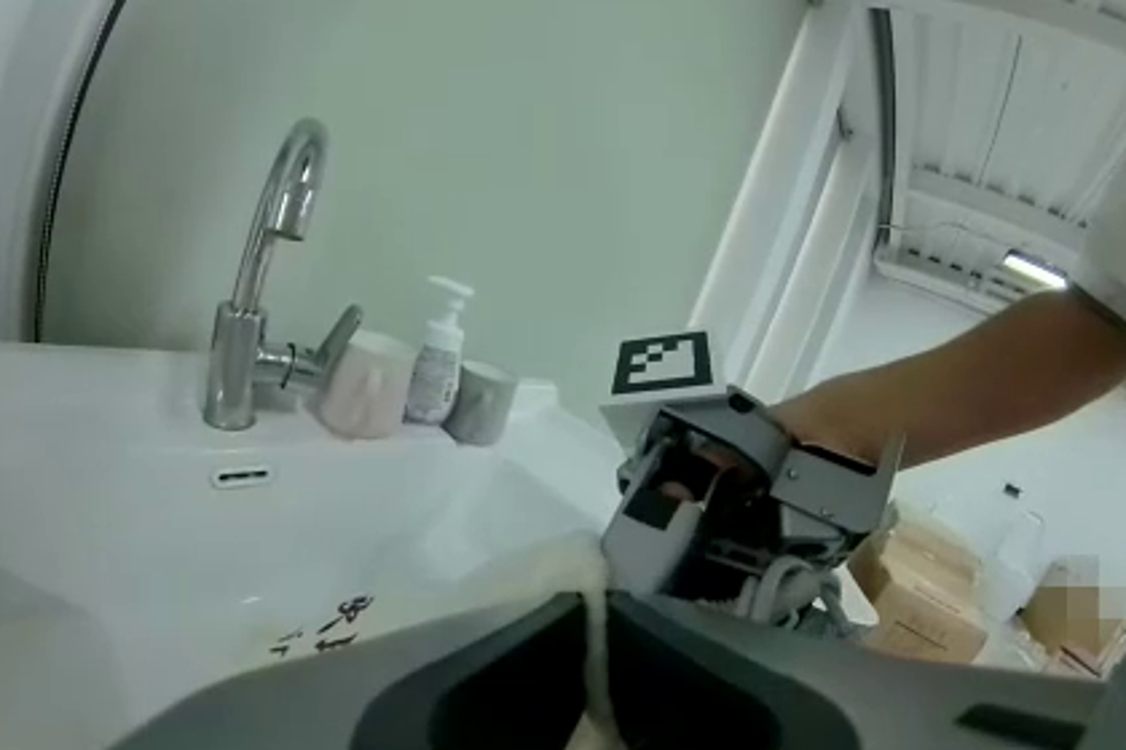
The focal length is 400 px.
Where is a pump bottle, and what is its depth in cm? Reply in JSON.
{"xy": [438, 360], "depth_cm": 43.1}
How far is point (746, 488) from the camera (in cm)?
17.0
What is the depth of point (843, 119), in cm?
188.3
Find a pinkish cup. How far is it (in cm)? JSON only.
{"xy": [365, 387], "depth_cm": 35.5}
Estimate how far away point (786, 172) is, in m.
1.276
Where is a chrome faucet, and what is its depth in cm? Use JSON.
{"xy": [261, 269], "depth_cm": 26.8}
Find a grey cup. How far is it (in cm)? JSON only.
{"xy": [483, 403], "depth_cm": 48.3}
